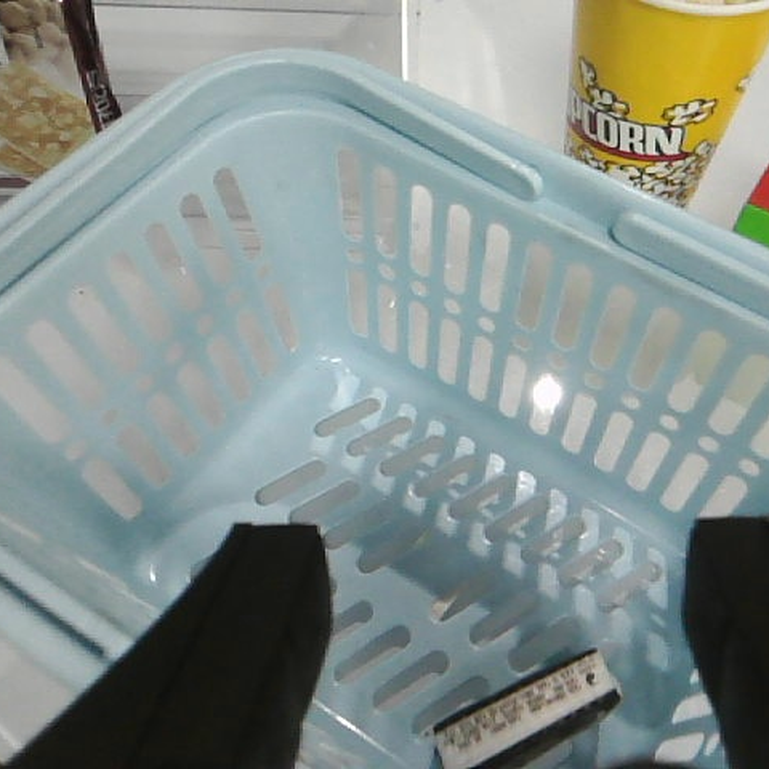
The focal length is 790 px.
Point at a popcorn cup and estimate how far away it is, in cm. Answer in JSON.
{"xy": [660, 68], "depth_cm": 39.5}
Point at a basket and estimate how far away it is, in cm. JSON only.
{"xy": [308, 295], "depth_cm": 40.5}
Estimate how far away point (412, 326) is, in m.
0.40
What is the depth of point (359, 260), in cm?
38.3
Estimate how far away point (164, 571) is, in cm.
38.3
